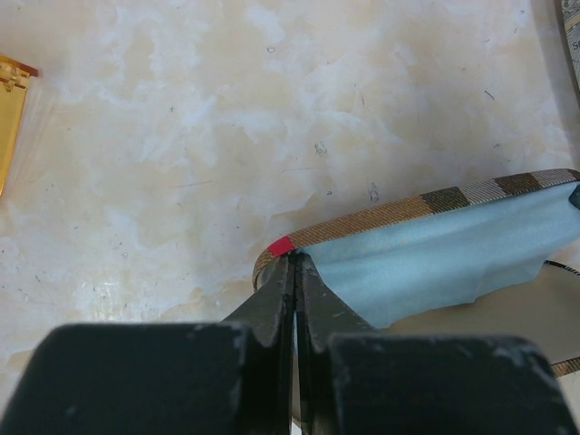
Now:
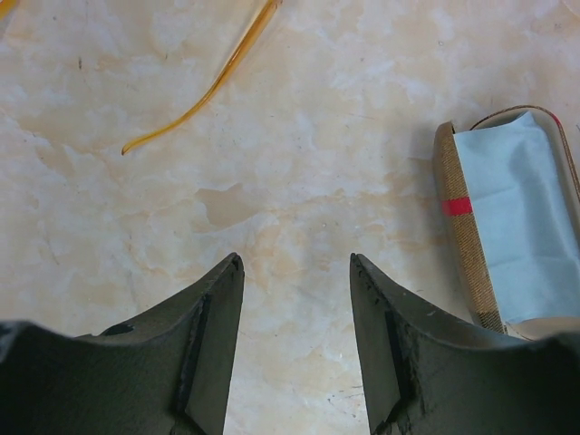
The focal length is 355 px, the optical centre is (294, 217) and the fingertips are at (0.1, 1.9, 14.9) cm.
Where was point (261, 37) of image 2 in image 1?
[27, 131]
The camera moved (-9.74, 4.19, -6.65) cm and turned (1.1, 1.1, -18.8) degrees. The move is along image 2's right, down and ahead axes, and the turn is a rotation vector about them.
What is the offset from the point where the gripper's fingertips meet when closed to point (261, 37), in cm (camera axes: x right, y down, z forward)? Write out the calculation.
Same point in image 1: (27, 131)
Lens distortion: small
Without the rotation = (27, 131) rotated by (-1.1, -1.1, 18.8) degrees = (60, 54)
Disparity in x = 60 - 261 = -201 px
Pixels from centre = 60 - 294 = -234 px
Depth = (focal length * move right - pixels from centre * move ahead) / disparity = (355 * (-9.74) - (-234) * (-6.65)) / (-201) = (-3457.7 - 1556.1) / (-201) = -5013.8 / (-201) = 24.9 cm
Right of the camera = (x - centre x) * depth / focal length = (261 - 294) * 24.9 / 355 = -2.3 cm
Down from the camera = (y - centre y) * depth / focal length = (37 - 217) * 24.9 / 355 = -12.6 cm
From the fingertips = (right, down, depth) - fingertips = (-2.3, -12.6, 24.9) - (0.1, 1.9, 14.9) = (-2.4, -14.5, 10.0) cm
Between the fingers? no
